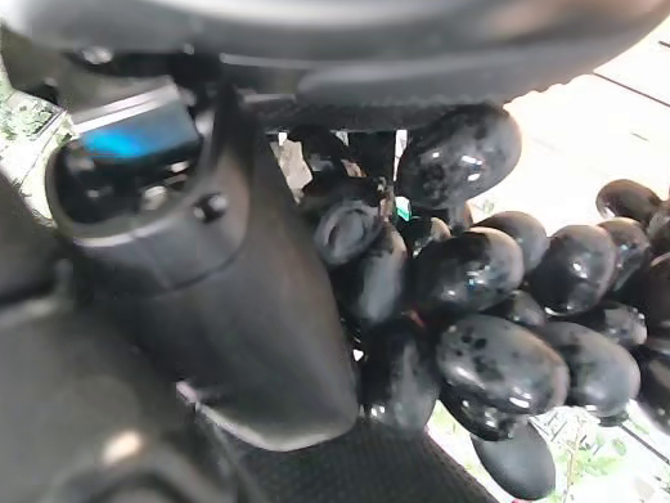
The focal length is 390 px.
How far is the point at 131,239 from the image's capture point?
0.166 feet

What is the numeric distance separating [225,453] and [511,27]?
0.08m

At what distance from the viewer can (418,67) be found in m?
0.05

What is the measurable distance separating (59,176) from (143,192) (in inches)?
0.49

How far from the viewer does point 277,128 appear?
0.07m

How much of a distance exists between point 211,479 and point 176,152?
53 millimetres

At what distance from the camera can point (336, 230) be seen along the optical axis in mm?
79

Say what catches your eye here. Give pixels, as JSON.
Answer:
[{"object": "grapes", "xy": [512, 317]}]

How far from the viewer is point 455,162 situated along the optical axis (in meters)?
0.08

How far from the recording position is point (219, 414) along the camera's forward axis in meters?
0.08

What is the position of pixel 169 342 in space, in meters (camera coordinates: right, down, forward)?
(-0.028, 0.015, 0.064)

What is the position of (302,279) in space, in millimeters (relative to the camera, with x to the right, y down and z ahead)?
(-6, 5, 69)

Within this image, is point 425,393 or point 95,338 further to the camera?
point 425,393

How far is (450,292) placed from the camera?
8.3cm

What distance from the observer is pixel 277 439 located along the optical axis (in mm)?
81

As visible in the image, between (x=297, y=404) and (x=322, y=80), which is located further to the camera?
(x=297, y=404)
